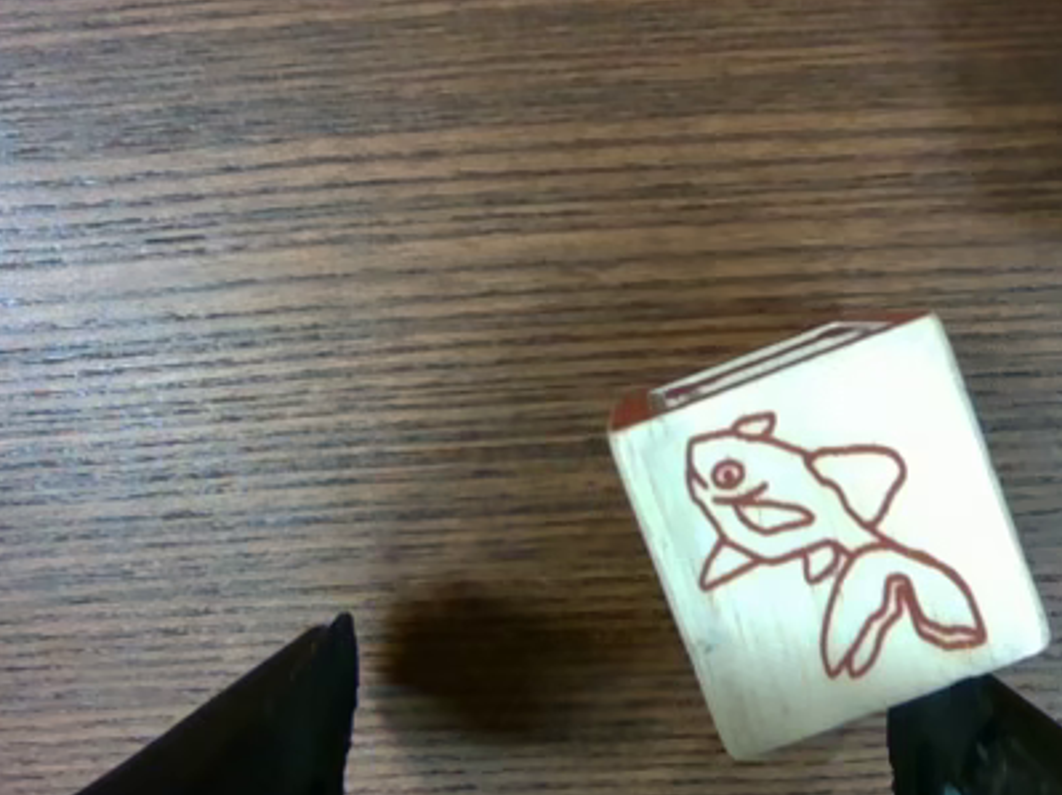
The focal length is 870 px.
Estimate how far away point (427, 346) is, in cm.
10.2
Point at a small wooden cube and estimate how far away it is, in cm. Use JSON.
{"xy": [805, 466], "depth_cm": 7.2}
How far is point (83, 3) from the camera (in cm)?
10.1
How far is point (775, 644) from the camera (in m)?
0.073
